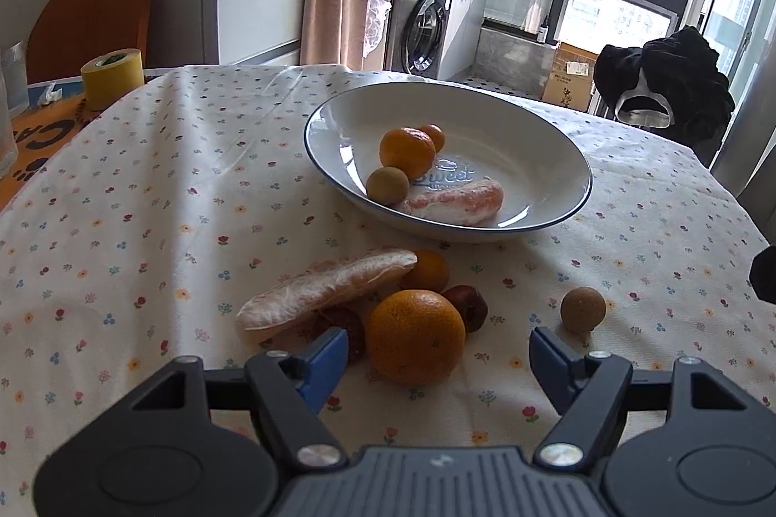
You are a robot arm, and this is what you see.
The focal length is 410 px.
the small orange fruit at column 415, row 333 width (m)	0.042
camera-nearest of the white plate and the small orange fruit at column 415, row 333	small orange fruit
